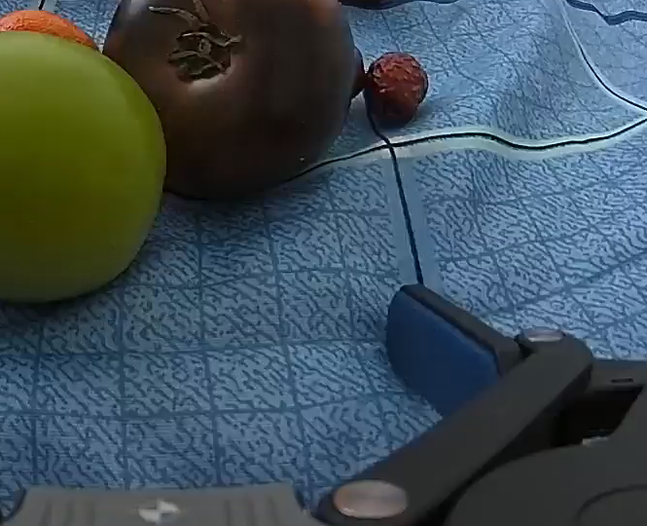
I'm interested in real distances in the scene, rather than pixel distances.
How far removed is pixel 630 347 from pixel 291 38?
107 mm

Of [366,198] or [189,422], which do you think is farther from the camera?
[366,198]

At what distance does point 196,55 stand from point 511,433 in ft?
0.384

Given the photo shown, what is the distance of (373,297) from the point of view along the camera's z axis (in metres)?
0.164

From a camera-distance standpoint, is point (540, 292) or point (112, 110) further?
point (540, 292)

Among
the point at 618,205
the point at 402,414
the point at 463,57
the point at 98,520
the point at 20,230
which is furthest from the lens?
the point at 463,57

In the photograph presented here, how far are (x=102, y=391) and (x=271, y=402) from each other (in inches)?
1.28

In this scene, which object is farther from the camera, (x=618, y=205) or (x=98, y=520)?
(x=618, y=205)

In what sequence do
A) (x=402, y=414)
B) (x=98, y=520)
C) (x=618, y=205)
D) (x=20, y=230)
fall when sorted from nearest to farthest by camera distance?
(x=98, y=520), (x=20, y=230), (x=402, y=414), (x=618, y=205)

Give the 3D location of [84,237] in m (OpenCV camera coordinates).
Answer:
(-0.044, -0.004, 0.131)

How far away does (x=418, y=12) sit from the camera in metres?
0.272

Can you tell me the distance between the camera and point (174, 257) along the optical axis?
0.524 ft

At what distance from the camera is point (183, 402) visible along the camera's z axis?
136mm

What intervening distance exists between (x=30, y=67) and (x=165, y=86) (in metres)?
0.039

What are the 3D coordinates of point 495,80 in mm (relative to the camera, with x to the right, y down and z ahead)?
(57, -56, 224)

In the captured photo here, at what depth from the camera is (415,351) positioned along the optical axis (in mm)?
134

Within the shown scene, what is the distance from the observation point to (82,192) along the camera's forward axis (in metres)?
0.127

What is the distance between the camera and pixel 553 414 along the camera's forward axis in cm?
8.1

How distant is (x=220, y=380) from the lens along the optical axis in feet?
0.464

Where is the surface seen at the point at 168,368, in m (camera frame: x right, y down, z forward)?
(-0.030, 0.021, 0.141)

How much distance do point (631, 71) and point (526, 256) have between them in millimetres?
139

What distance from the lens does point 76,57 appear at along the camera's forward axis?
130 mm
